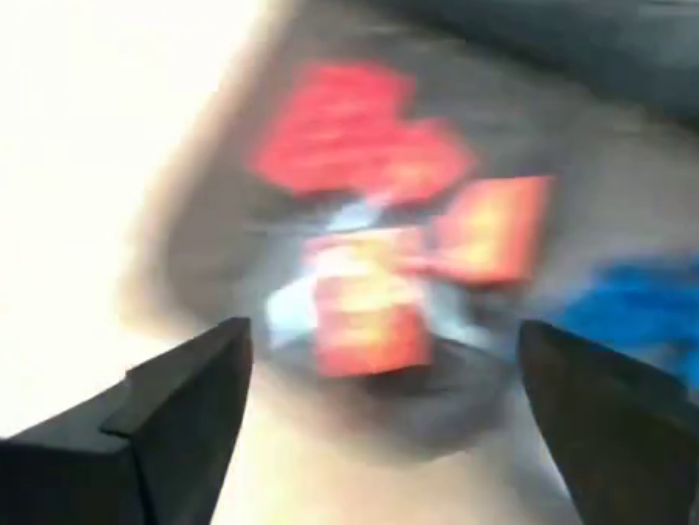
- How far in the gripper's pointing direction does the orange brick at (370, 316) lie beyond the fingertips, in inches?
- 4.5 inches in the pointing direction.
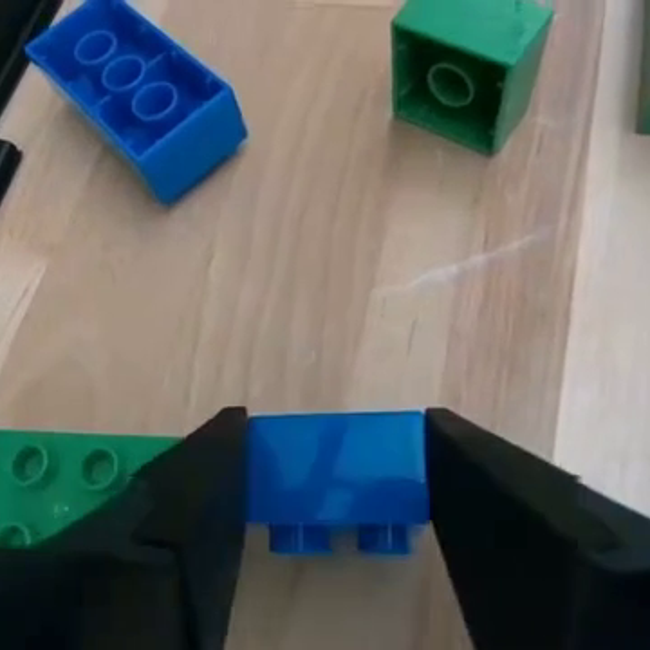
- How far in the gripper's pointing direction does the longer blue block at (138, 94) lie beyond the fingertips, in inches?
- 2.7 inches in the pointing direction.
